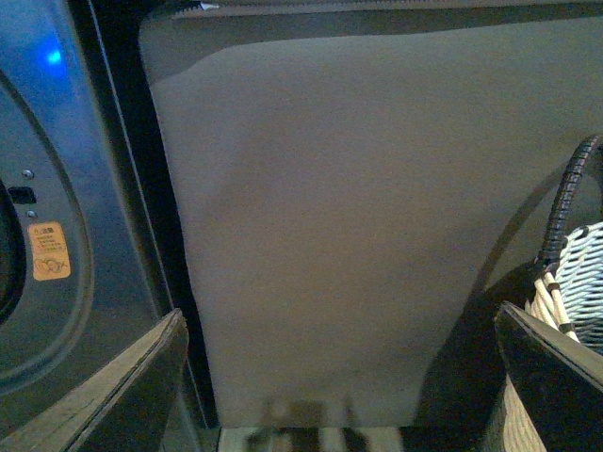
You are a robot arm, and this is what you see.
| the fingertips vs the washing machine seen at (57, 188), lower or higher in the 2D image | lower |
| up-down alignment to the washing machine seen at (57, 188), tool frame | down: 5.8 centimetres |
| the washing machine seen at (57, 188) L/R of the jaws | left |
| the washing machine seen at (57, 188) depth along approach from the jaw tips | 21.5 centimetres |
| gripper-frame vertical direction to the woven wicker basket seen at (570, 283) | down |
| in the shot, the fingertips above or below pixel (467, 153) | below |
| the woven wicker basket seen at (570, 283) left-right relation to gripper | right |
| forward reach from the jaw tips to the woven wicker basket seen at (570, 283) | 20.9 centimetres |
